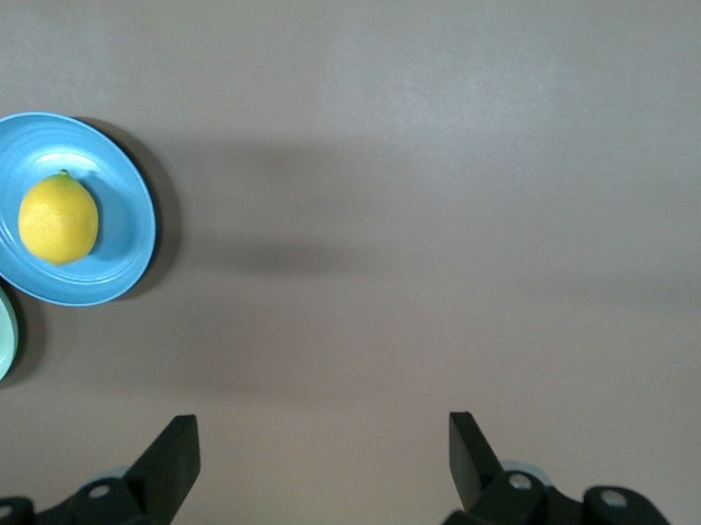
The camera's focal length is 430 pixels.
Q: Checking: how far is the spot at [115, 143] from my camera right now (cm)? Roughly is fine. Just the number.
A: 40
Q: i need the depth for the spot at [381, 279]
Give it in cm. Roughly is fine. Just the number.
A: 46
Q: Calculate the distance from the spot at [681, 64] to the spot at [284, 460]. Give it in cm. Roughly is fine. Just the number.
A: 60
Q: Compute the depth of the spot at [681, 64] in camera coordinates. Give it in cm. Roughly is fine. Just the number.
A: 39
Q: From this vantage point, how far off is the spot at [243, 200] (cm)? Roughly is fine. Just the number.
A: 44
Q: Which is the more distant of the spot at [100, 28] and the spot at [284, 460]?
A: spot at [284, 460]
